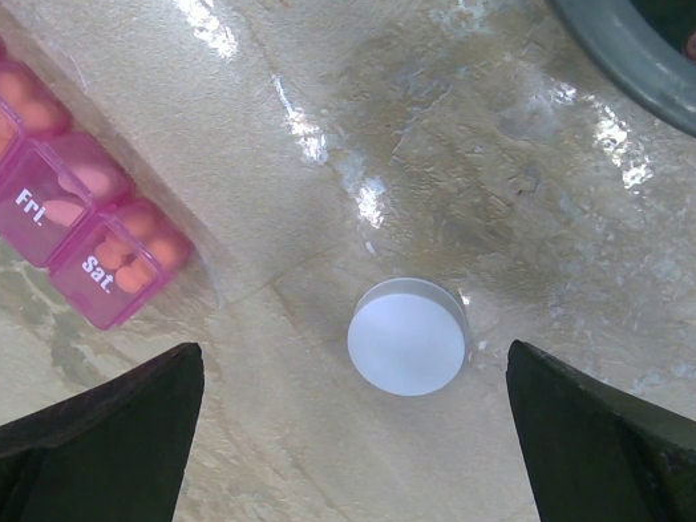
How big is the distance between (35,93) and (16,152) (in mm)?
22

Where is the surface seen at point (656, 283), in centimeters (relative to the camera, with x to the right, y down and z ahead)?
(9.4, 0.7, 15.6)

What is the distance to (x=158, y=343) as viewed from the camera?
0.205 meters

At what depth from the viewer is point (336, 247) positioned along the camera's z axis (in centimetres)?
17.4

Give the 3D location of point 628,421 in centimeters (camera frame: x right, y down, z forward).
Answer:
(4.7, 2.7, 8.5)

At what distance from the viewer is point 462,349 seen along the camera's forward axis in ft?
0.540

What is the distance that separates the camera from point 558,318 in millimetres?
166

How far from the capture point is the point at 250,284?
0.186 metres

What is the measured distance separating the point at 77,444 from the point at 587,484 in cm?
8.9

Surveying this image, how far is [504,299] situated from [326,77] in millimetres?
88

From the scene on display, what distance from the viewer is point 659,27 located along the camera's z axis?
12.9 cm

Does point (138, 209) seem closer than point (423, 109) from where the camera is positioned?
No

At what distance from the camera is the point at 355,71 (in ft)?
0.499

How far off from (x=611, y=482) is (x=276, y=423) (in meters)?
0.146

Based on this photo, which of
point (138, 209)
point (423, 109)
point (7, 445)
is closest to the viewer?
point (7, 445)

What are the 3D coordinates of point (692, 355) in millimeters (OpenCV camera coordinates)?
(110, 30, 162)

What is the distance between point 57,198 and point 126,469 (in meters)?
0.098

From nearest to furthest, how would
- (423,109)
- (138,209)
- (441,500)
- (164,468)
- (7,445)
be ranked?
1. (7,445)
2. (164,468)
3. (423,109)
4. (138,209)
5. (441,500)

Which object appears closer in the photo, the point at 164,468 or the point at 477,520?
the point at 164,468

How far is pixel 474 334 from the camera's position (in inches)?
6.88

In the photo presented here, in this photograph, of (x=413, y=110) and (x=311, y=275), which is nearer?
(x=413, y=110)

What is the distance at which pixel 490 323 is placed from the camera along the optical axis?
0.172 m

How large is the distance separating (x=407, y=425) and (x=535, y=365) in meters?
0.084
